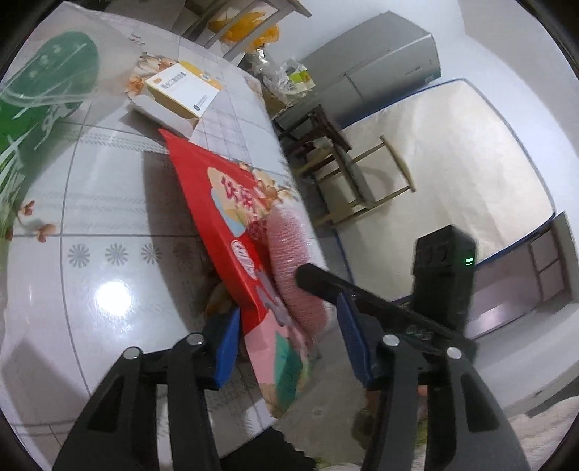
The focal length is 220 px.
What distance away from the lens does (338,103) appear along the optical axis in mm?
1479

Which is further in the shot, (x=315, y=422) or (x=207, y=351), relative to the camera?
(x=315, y=422)

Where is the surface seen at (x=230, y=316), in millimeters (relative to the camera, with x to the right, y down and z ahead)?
(-29, 35, 101)

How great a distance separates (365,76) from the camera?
1.252 metres

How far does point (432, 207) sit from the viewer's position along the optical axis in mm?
1244

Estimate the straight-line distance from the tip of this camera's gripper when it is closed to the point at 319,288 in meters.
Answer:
0.021

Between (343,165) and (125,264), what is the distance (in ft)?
3.787

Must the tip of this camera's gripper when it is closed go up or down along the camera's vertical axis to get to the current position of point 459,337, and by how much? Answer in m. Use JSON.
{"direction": "down", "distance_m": 0.030}

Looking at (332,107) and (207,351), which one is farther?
(332,107)

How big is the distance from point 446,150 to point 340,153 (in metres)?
0.858

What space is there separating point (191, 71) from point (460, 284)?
312mm

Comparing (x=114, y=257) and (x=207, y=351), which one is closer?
(x=207, y=351)

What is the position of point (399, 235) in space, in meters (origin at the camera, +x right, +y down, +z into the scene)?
(0.729, -0.058, 1.350)

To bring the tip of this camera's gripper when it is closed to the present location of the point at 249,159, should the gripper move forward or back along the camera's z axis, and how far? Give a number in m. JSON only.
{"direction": "forward", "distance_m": 0.128}

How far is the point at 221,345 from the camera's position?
8.0 cm

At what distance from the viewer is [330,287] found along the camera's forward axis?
0.434 ft

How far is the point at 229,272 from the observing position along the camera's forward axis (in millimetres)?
113

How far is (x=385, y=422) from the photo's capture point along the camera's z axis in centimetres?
3.9

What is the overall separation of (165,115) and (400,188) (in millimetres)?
1512

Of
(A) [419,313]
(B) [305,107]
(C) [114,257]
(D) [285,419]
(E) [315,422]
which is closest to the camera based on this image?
(C) [114,257]

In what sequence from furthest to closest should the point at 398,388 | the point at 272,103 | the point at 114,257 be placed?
1. the point at 272,103
2. the point at 114,257
3. the point at 398,388

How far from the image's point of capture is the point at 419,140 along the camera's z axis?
1305mm

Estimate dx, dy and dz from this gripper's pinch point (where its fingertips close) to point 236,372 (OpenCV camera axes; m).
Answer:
(-0.037, 0.053, 0.002)

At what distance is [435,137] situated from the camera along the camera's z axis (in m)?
1.236

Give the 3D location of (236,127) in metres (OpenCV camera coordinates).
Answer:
(-0.072, -0.159, 0.267)

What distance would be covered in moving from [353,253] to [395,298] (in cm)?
43.2

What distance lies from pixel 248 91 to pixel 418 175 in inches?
54.12
